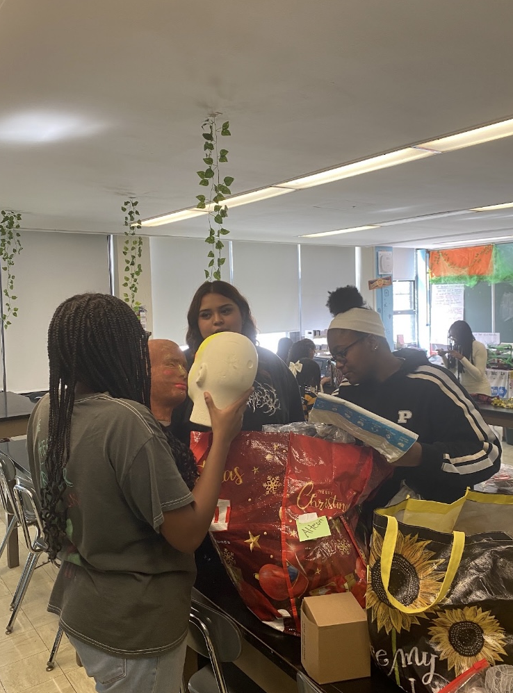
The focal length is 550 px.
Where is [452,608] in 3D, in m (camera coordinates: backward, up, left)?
(-0.97, -0.46, -0.34)

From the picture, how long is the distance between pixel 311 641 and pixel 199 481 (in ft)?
1.26

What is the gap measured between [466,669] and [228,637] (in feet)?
1.96

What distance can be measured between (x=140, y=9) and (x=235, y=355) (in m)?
1.00

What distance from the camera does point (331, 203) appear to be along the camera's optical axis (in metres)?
4.66

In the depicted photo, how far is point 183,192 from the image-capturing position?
398cm

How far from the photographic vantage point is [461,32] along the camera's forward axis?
5.35 ft

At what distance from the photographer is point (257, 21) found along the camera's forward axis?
5.01 ft

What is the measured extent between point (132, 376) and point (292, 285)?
23.0ft

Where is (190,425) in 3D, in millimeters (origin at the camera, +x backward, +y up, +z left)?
(-1590, -227, 192)

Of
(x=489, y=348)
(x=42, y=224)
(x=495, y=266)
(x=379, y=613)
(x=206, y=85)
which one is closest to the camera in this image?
(x=379, y=613)

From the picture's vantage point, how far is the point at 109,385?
1.19m

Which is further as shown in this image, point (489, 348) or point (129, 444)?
point (489, 348)

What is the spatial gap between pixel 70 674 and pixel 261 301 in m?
5.79

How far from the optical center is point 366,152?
302 centimetres

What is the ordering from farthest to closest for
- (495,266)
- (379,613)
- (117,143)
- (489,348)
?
(495,266), (489,348), (117,143), (379,613)

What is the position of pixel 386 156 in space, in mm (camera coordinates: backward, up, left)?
(-3204, 1135, -773)

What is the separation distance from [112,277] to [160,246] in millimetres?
747

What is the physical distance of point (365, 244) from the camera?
28.1ft

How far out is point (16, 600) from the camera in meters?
2.82

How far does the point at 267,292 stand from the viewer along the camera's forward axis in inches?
307

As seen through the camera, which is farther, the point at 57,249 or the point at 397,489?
the point at 57,249

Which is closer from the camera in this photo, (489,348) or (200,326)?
(200,326)
